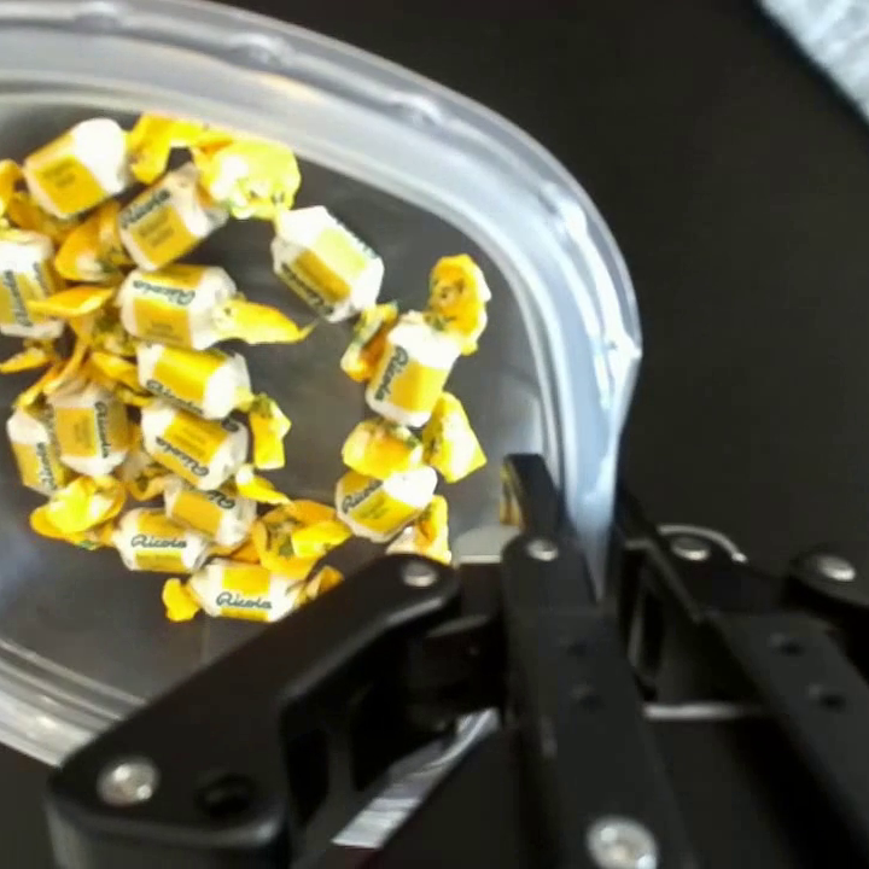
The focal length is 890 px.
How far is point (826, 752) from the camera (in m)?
0.080
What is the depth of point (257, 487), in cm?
19.8
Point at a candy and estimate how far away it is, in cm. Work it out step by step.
Location: (379, 502)
Edge pixels: (337, 508), (429, 502)
Apparent size = √((429 − 337)² + (508 − 502)²) = 92 px
True size ≈ 2.0 cm
Distance = focal length × true size ÷ apparent size = 890 × 2.0 ÷ 92 = 19.3 cm
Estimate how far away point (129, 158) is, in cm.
16.3
